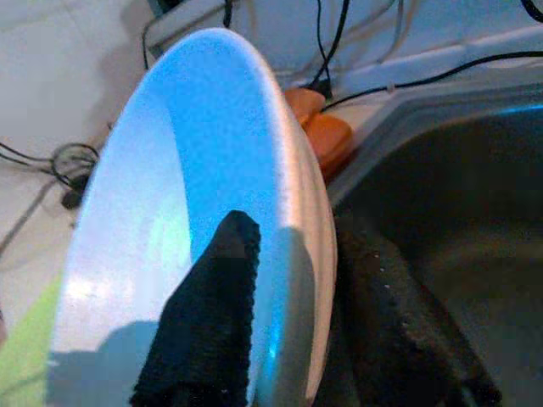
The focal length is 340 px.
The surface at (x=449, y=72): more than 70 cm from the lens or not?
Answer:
No
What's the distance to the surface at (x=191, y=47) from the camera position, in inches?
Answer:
About 5.3 in.
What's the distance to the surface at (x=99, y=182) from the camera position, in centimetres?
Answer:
Approximately 18.3 cm.
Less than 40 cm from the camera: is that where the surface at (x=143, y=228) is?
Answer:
Yes
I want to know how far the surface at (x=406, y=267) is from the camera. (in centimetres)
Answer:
Somewhere near 7.1 cm.
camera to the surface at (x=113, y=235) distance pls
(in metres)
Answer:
Roughly 0.192 m.
